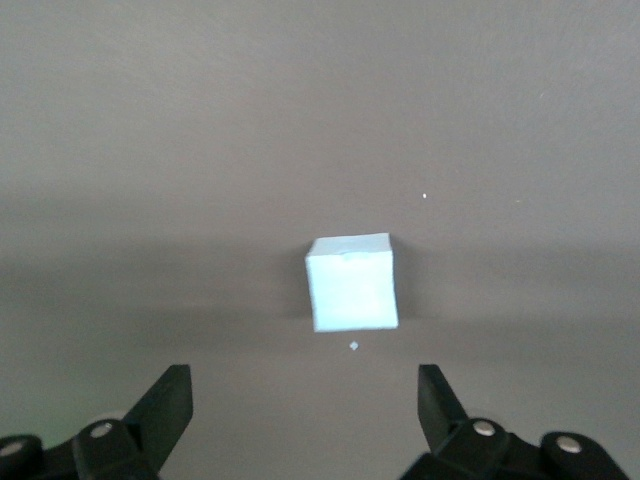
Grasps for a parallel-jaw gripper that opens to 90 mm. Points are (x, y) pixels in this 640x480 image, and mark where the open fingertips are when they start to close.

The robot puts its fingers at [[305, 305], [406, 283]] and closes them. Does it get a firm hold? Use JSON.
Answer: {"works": true}

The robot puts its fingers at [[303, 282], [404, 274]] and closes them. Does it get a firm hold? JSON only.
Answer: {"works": true}

